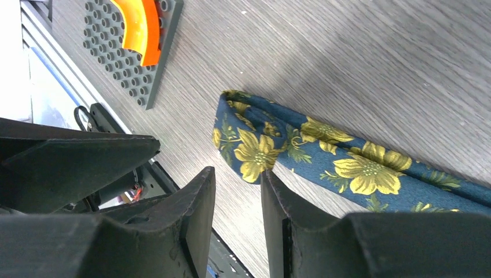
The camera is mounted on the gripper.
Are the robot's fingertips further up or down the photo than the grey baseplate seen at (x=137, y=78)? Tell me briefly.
In the photo, the robot's fingertips appear further down.
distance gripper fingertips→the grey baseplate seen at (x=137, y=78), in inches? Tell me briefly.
Distance from the claw tips to the grey baseplate seen at (x=137, y=78) is estimated at 7.6in.
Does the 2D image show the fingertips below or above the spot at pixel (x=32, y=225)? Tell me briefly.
In the 2D image, the fingertips are above the spot at pixel (x=32, y=225).
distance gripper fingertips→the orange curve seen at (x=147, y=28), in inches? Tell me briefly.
Distance from the claw tips to the orange curve seen at (x=147, y=28) is estimated at 6.1in.
